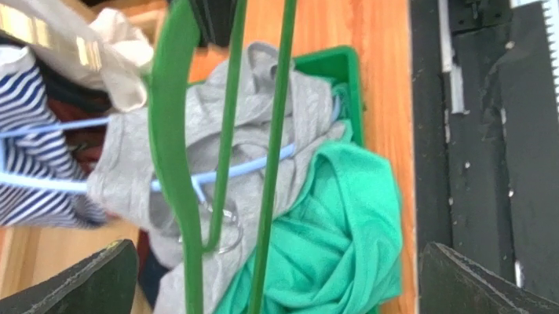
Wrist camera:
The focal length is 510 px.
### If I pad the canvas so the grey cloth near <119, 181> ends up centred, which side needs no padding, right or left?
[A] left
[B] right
[B]

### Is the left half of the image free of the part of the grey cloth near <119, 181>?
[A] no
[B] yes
[A]

